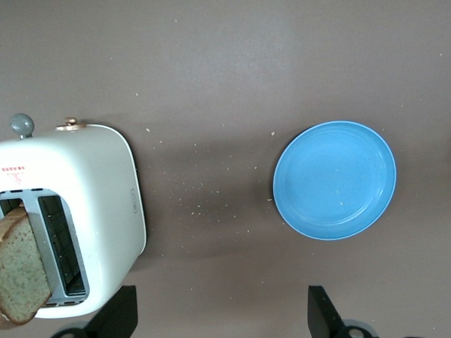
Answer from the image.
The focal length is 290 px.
Query: Is there more horizontal room between the toaster and the left edge of the photo than between it and the right edge?
Result: no
Query: If I tell the robot to shift its gripper rightward in the camera frame, will that help it reach the toaster?
Result: no
Query: Does hugging the right side of the frame give less or more clearance from the blue plate at column 334, row 180 than hugging the left side?
Result: less
